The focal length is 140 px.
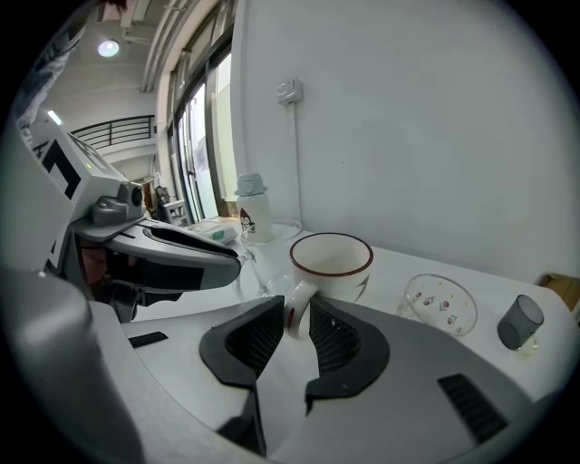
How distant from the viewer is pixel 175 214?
2.450m

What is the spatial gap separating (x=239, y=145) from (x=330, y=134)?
451mm

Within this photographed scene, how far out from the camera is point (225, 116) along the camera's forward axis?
1.057 metres

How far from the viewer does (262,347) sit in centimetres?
7.2

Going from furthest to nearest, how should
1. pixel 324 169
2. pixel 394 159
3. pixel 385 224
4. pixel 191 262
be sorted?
pixel 324 169 > pixel 385 224 > pixel 394 159 > pixel 191 262

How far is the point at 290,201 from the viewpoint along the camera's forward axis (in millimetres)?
549

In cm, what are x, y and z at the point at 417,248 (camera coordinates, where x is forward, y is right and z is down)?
(32.6, 36.1, 5.4)

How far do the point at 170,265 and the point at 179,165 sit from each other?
3.249 metres

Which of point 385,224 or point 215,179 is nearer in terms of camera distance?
point 385,224

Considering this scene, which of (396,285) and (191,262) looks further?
(396,285)

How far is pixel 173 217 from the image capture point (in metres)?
2.413

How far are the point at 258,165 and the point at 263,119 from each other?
20.5 centimetres

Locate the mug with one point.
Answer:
(332, 262)

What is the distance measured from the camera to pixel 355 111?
0.303 metres

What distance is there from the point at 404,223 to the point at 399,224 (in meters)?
0.016

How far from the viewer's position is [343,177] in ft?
1.320

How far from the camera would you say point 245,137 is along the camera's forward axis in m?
0.559

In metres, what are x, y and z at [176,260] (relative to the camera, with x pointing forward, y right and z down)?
(0.072, -0.078, 0.020)
